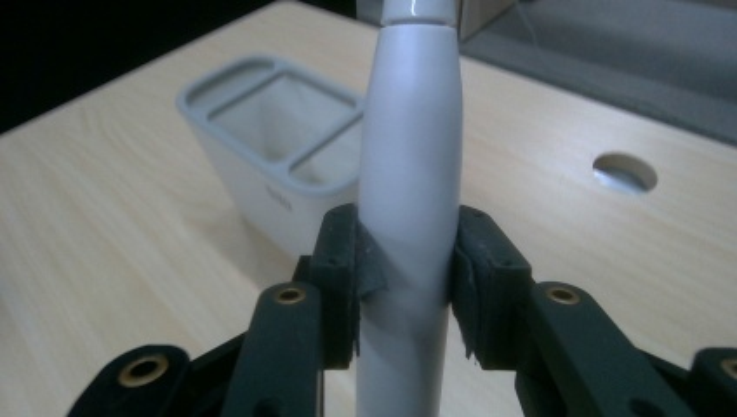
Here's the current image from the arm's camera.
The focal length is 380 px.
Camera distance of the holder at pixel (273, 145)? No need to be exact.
Roughly 32 centimeters from the viewpoint.
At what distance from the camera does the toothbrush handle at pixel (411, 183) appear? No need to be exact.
Somewhere near 8 centimeters.
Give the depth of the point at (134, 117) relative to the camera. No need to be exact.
Depth: 42 centimeters.
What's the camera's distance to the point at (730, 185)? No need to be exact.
The depth is 31 centimeters.
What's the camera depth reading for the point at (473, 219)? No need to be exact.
The depth is 9 centimeters.
